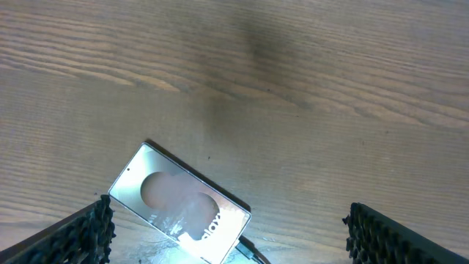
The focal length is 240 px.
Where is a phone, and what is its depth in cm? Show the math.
Pixel: (158, 189)
Opposite edges: (126, 164), (234, 243)
Size in pixels = √((234 − 126)² + (243 − 164)²) = 134 px
Real size ≈ 16.1 cm
Depth = focal length × real size / size in pixels = 240 × 16.1 / 134 = 28.8 cm
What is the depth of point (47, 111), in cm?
30.2
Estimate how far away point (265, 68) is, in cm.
32.9
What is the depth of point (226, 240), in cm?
28.5
